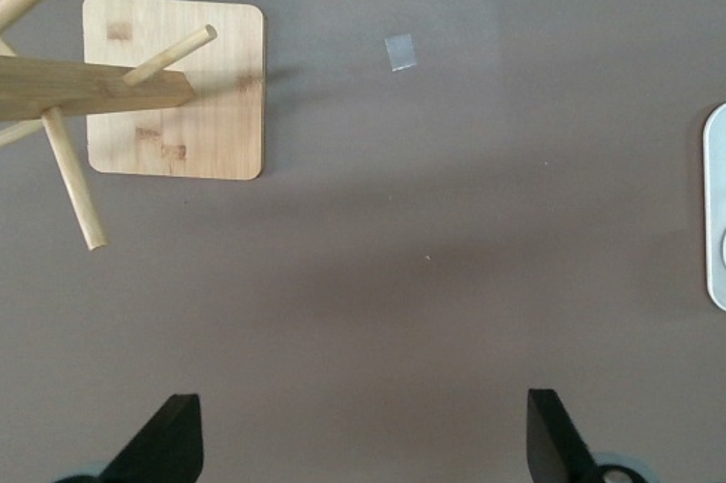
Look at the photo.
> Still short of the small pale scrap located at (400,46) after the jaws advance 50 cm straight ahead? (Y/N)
N
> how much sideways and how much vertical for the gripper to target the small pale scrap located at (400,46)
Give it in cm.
Move 0.7 cm right and 16.9 cm up to align with the small pale scrap located at (400,46).
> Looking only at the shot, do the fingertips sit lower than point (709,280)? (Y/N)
Y.
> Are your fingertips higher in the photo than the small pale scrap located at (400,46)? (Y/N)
N.
